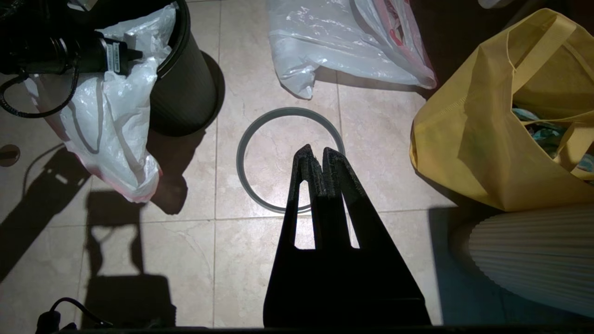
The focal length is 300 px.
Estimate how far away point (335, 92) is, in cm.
72.5
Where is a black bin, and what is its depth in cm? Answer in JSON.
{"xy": [185, 87], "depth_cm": 56.0}
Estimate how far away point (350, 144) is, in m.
0.69
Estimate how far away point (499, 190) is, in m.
0.52
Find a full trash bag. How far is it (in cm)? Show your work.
Position in the image: (325, 47)
Endpoints: (271, 50), (422, 41)
Size in the image = √((422 - 271)² + (50 - 41)²) = 151 px
True size ≈ 35.2 cm
Depth = focal length · true size / size in the image = 300 · 35.2 / 151 = 69.9 cm
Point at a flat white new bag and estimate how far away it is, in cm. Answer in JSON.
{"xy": [120, 120], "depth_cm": 44.6}
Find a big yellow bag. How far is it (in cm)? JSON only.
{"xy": [473, 125], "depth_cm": 51.1}
